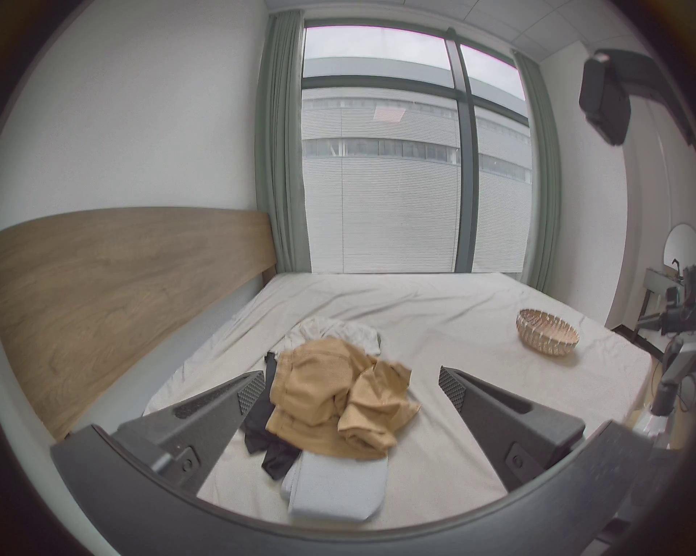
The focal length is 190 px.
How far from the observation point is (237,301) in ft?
3.089

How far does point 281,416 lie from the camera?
305mm

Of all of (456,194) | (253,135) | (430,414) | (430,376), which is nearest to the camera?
(430,414)

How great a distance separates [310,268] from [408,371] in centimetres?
118.2

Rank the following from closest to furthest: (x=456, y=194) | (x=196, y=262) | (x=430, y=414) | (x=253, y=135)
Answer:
(x=430, y=414) → (x=196, y=262) → (x=253, y=135) → (x=456, y=194)

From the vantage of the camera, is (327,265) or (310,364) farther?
(327,265)

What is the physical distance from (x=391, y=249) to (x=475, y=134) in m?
1.269

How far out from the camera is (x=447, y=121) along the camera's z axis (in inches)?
48.10

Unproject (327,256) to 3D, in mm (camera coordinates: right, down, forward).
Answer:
(-158, -178, 1537)

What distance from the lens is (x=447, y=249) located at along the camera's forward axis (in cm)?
154.7

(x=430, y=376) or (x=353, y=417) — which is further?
(x=430, y=376)

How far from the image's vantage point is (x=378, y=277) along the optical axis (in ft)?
4.499

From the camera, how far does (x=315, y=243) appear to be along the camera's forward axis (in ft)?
4.953

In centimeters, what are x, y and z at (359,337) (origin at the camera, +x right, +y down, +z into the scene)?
(4.2, 20.1, 61.8)

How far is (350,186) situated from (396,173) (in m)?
0.385

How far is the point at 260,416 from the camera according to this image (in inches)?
12.24

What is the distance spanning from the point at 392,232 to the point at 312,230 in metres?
0.657

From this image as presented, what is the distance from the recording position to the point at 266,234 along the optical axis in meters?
1.275

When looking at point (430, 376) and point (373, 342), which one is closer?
point (430, 376)

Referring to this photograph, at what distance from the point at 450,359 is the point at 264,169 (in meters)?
1.560

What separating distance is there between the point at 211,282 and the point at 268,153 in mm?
1040

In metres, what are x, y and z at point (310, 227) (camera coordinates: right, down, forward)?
(-0.295, -0.406, 1.477)

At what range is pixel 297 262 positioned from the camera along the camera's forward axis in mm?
1430
